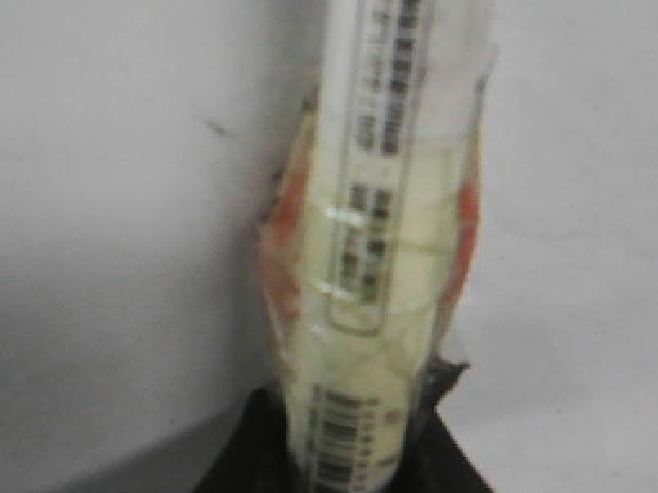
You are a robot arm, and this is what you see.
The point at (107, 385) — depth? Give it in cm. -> The camera is 11.4 cm from the point at (107, 385).
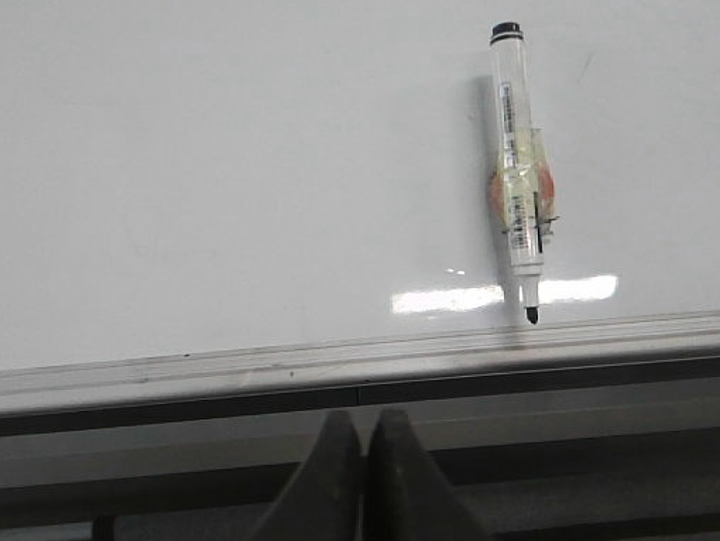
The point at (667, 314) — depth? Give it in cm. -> The camera is 32.6 cm from the point at (667, 314).
